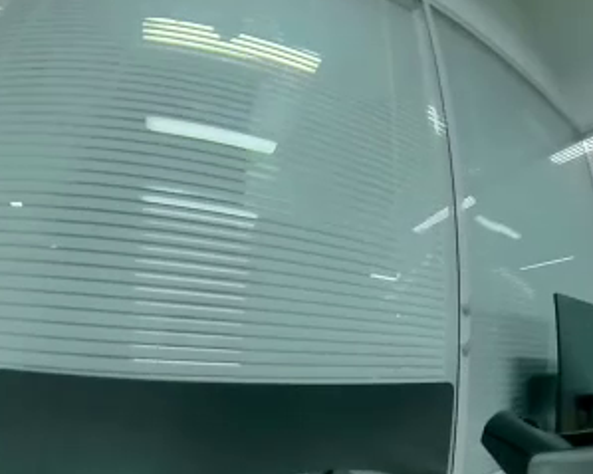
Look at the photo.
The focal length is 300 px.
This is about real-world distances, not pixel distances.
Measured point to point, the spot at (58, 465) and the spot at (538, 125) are 1.80 m apart.
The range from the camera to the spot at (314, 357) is 0.46 m.
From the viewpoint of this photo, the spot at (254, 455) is 0.35 m away.
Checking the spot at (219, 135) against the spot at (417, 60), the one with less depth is the spot at (219, 135).
